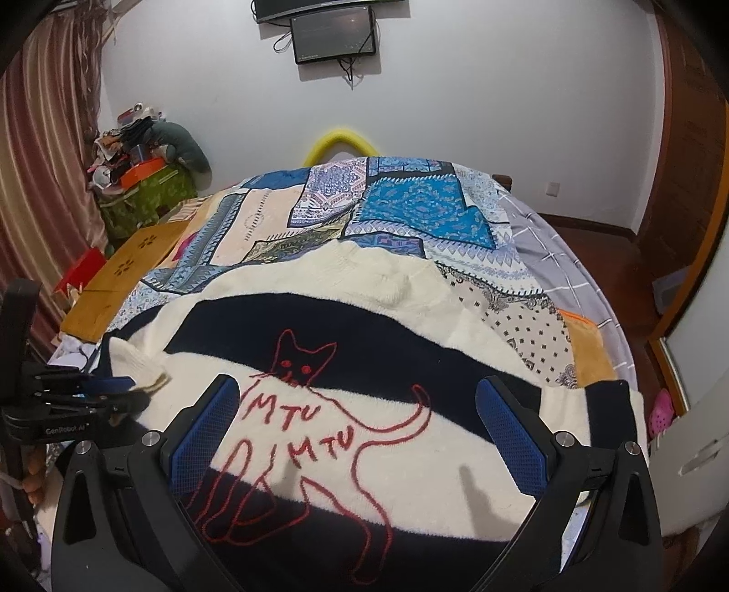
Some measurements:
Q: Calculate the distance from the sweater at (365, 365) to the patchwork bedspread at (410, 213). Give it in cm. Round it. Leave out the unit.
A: 38
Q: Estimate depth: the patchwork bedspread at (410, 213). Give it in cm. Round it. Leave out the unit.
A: 52
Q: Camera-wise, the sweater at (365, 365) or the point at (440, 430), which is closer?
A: point at (440, 430)
